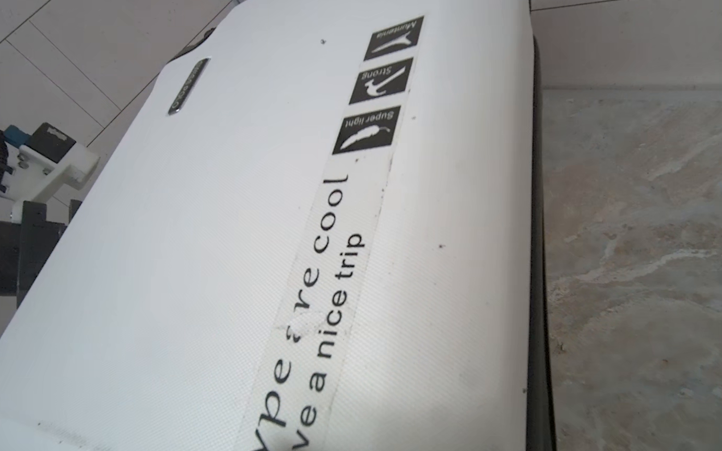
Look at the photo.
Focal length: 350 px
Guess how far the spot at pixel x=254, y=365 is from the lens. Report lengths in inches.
around 4 in
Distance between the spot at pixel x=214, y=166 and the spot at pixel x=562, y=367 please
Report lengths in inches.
around 11 in
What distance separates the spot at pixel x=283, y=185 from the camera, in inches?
around 6 in
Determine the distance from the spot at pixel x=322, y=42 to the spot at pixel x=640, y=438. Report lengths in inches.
around 12 in
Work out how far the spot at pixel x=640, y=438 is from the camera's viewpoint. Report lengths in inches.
around 8 in
